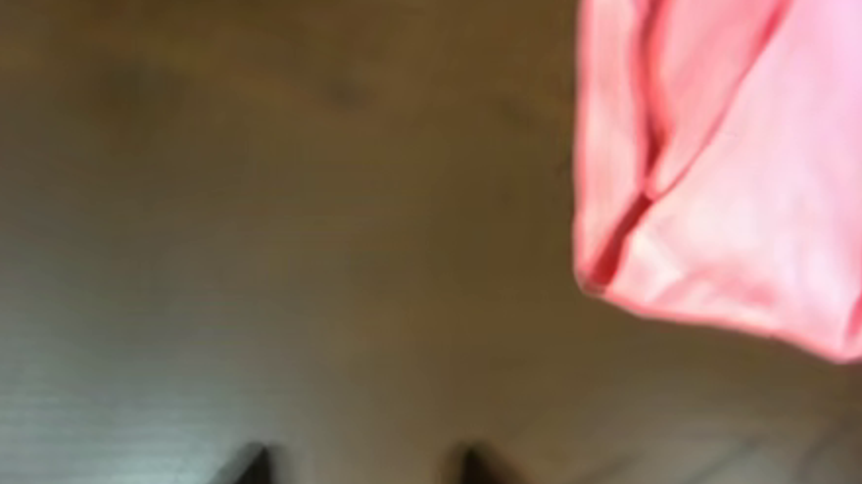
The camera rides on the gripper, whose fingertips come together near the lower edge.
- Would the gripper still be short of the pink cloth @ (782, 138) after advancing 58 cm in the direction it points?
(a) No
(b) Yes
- a
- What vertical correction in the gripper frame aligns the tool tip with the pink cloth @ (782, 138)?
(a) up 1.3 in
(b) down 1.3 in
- b
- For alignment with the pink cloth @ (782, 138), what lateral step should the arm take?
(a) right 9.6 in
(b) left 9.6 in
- a
